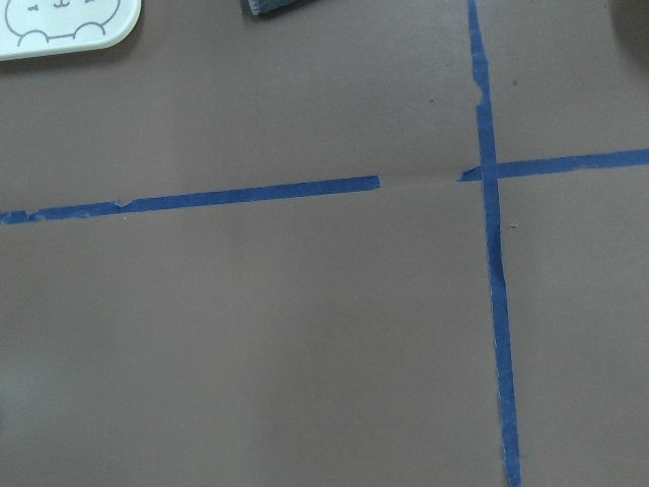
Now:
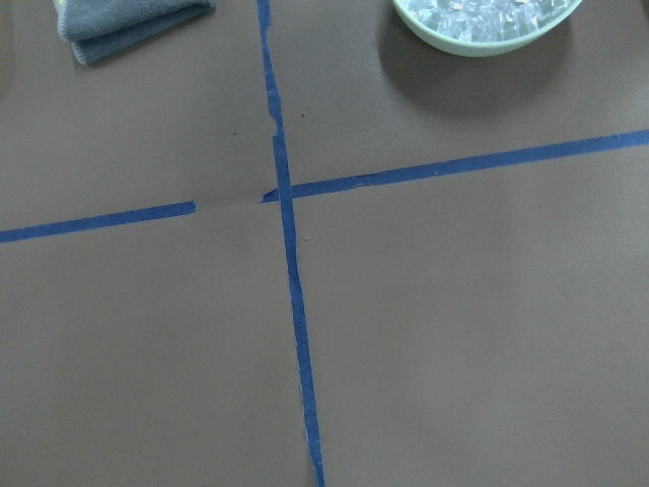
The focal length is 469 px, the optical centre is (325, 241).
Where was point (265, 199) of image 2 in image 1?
[464, 177]
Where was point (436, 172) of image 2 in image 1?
out of view
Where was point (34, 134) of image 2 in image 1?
[193, 91]
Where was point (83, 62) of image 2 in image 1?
[256, 12]
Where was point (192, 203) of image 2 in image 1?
[375, 178]
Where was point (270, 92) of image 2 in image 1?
[475, 55]
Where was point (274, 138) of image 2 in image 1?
[478, 108]
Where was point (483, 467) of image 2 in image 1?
out of view
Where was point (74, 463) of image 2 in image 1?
[223, 463]
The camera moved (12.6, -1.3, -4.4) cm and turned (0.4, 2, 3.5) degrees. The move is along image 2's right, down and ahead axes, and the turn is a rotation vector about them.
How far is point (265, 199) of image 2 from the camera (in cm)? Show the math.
In image 1: (464, 177)
Lens distortion: small
With the camera's turn undone = (464, 177) rotated by (-0.4, -2, -3.5) degrees = (442, 173)
Disparity in x = 442 - 265 = 177 px
Pixels from centre = 442 - 325 = 117 px
Depth = (focal length * move right - pixels from centre * move ahead) / disparity = (469 * 12.6 - 117 * (-4.4)) / 177 = (5909.4 - (-514.8)) / 177 = 6424.2 / 177 = 36.3 cm
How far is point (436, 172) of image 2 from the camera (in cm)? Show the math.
In image 1: out of view, so can't triangulate
Depth ≈ 34.3 cm
